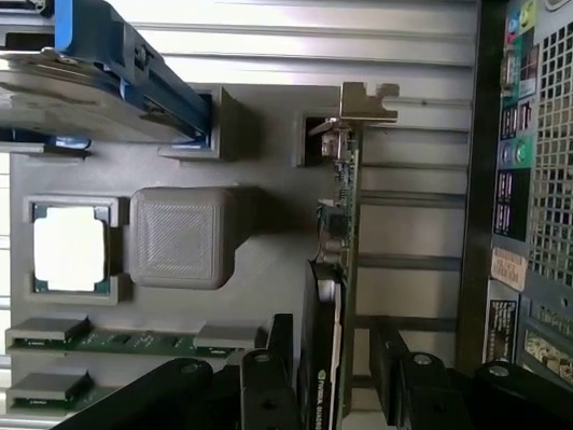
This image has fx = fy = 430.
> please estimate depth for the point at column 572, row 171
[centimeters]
Around 17.1 cm.
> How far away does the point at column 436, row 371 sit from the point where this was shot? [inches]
Approximately 4.0 in.
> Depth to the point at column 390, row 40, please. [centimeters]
Roughly 25.7 cm from the viewpoint.
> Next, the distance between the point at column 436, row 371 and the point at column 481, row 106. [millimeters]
Around 185 mm, point to point.
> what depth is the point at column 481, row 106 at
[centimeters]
Depth: 23.7 cm.
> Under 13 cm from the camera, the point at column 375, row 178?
No.
